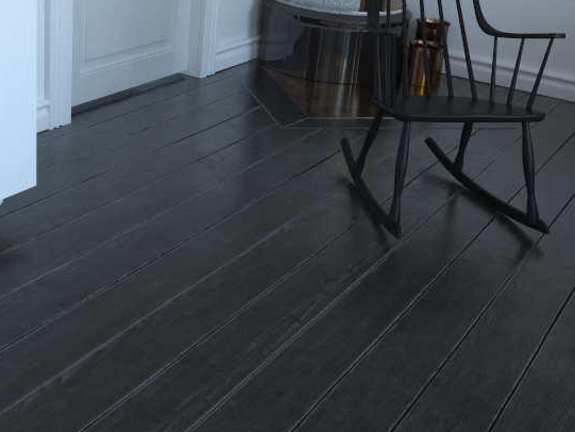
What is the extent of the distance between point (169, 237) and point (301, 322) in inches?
22.7

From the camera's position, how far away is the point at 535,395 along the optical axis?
222 centimetres

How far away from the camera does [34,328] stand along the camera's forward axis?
2.26m

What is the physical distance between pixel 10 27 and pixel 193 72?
198 centimetres

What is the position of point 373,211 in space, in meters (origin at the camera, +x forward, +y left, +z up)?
(3.10, -0.28, 0.02)

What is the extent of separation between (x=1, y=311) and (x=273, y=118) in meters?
1.87

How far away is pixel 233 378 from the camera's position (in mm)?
2156

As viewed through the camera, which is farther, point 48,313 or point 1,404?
point 48,313

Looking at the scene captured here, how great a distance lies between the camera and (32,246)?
2.65 metres

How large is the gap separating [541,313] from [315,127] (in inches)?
61.3

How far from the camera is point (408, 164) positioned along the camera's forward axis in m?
3.59

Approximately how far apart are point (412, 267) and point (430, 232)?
0.28 meters

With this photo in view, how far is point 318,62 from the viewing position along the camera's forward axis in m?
4.51

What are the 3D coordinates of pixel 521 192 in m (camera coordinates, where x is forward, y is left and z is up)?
(3.44, -0.85, 0.09)

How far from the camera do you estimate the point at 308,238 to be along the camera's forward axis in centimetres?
288

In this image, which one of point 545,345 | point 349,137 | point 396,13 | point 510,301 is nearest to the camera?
point 545,345

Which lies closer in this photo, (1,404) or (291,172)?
(1,404)

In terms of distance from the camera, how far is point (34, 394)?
79.5 inches

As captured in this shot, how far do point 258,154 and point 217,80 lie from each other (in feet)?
3.28

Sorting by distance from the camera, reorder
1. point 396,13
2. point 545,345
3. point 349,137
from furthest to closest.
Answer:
point 396,13 > point 349,137 > point 545,345

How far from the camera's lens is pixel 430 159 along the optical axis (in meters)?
3.67

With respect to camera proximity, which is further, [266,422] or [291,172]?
[291,172]

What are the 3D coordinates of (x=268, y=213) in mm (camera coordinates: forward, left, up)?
(3028, 62, 10)
